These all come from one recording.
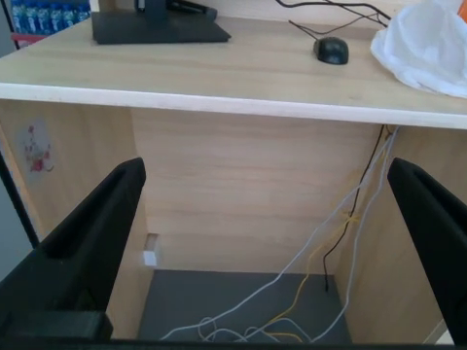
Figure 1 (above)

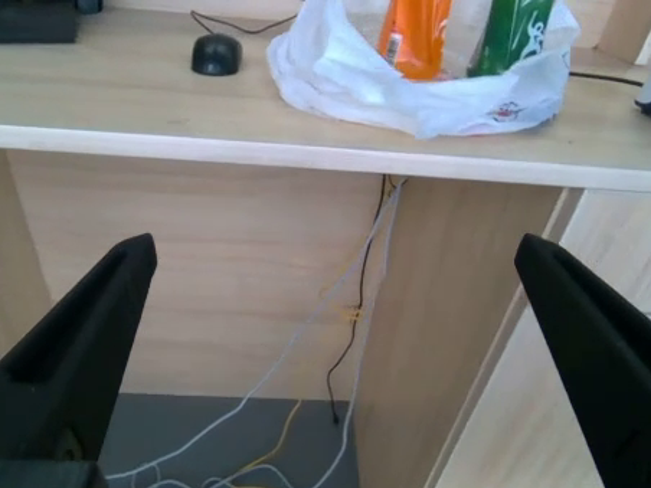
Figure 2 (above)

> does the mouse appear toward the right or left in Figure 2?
Left.
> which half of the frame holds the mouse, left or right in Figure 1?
Right.
